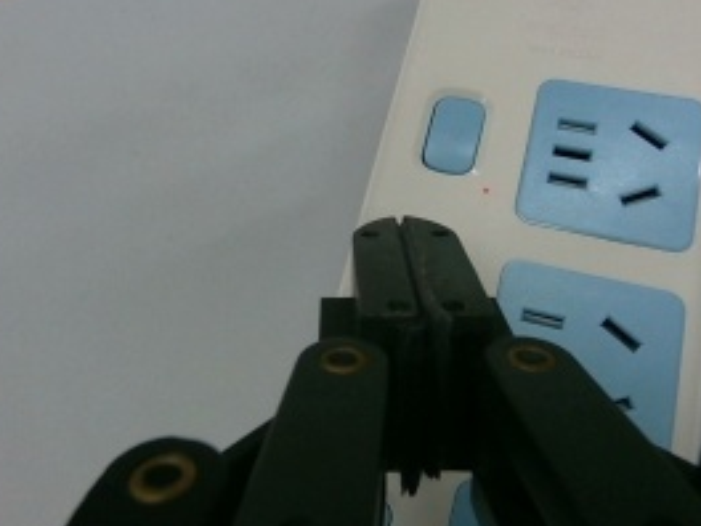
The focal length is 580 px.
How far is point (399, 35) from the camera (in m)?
0.172
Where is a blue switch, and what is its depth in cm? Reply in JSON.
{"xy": [455, 134], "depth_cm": 12.6}
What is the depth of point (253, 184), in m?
0.163
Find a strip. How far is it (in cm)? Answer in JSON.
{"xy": [588, 107], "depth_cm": 12.2}
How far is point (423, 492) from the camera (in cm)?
9.4
